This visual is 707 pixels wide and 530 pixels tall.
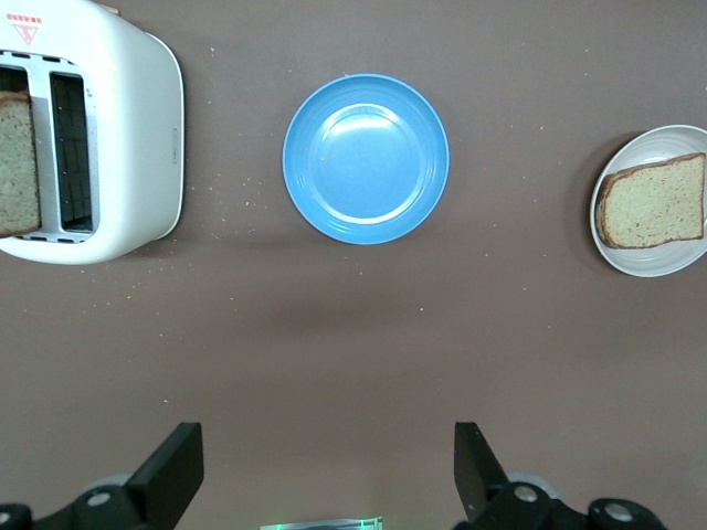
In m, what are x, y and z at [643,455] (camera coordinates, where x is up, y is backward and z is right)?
(-0.305, -0.698, 0.471)

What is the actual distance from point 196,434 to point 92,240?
30.0 cm

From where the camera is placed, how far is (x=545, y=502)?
0.100m

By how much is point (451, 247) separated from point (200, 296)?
1.108 ft

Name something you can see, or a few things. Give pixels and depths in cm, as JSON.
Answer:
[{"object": "toaster", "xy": [122, 133], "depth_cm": 35.7}, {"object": "beige plate", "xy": [651, 261], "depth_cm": 59.4}]

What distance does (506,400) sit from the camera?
645mm

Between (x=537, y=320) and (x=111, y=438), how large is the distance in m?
0.634

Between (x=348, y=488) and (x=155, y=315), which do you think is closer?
(x=155, y=315)

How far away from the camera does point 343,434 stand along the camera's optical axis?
2.092 feet

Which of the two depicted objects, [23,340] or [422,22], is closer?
[422,22]

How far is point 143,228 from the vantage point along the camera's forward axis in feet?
1.364

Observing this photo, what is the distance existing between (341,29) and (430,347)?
0.423 m

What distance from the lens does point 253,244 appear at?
548mm

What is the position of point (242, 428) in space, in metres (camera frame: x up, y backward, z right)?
(-0.232, -0.621, -0.167)

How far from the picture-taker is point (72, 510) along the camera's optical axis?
3.92 inches

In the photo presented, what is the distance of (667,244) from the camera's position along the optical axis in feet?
1.924

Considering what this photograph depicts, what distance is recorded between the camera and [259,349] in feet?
1.931
